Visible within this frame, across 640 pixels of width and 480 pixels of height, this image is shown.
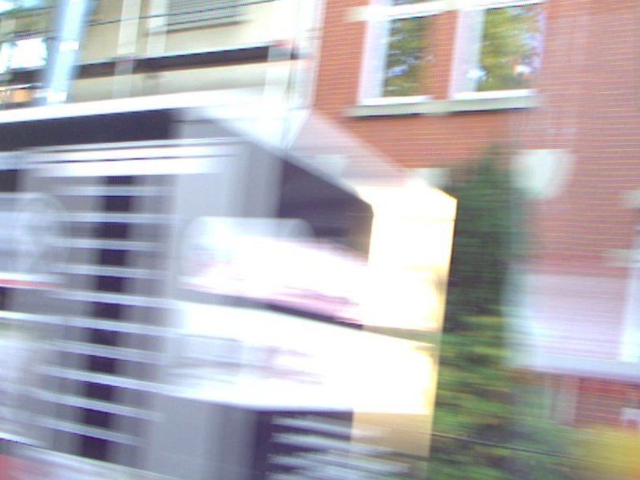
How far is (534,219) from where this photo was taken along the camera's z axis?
454 inches

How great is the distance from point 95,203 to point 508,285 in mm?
7467

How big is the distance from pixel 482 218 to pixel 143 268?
718 centimetres

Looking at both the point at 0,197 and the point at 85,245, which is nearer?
the point at 85,245

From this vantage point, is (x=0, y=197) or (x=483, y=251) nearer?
(x=0, y=197)

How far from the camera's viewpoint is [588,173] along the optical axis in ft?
8.07

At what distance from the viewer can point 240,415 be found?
263 cm

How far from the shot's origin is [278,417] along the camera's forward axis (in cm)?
290

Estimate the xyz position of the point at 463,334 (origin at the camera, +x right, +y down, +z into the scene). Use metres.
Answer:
(1.65, 1.06, 9.61)

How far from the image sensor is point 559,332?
1119 cm

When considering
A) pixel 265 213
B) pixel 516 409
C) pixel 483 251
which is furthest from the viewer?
pixel 516 409

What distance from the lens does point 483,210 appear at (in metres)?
9.45

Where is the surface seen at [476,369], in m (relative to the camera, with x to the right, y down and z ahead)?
(1.86, 1.50, 9.90)

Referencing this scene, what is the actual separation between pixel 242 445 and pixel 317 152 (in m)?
1.06

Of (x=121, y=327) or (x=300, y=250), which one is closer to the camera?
(x=121, y=327)

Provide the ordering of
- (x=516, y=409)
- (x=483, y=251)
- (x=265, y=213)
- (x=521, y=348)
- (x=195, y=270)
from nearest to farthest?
1. (x=195, y=270)
2. (x=265, y=213)
3. (x=521, y=348)
4. (x=483, y=251)
5. (x=516, y=409)

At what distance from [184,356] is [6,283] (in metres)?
0.91

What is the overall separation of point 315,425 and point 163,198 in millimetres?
1042

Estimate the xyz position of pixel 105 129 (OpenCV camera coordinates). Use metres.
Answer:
(-0.73, -0.36, 2.85)

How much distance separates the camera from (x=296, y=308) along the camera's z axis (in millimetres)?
2996

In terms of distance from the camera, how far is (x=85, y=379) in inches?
109

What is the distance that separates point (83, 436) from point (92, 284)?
0.52 metres

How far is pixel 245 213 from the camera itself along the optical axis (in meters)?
2.71
